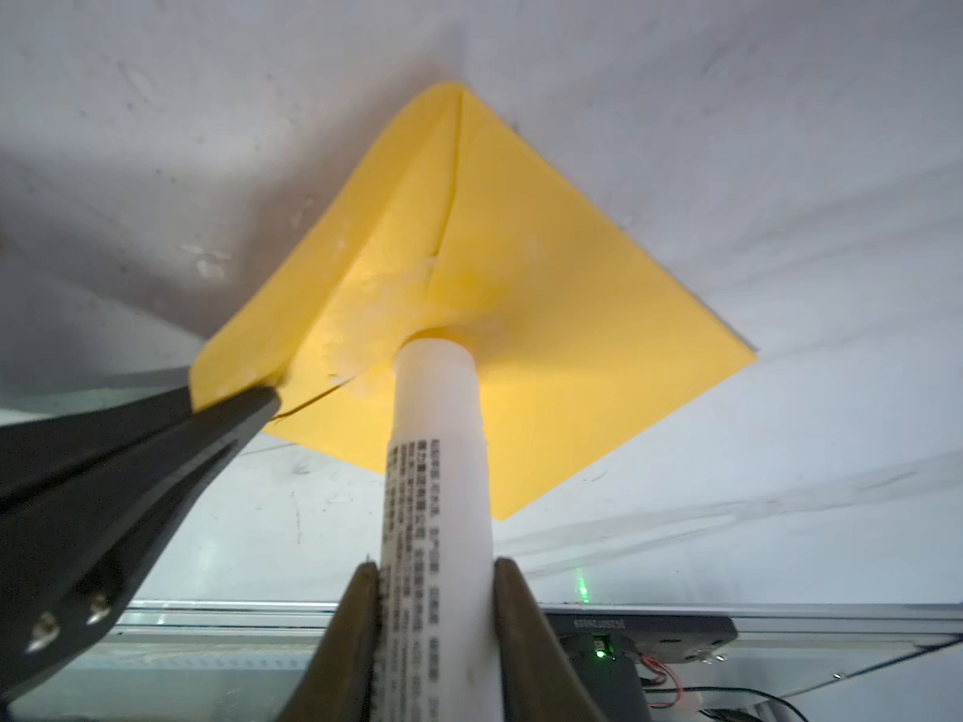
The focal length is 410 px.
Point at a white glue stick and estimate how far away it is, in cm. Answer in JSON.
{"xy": [437, 653], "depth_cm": 6.9}
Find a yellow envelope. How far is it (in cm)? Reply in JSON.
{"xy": [457, 244], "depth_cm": 9.3}
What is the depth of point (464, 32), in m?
0.069
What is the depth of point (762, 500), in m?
0.175
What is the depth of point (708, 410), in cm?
13.5
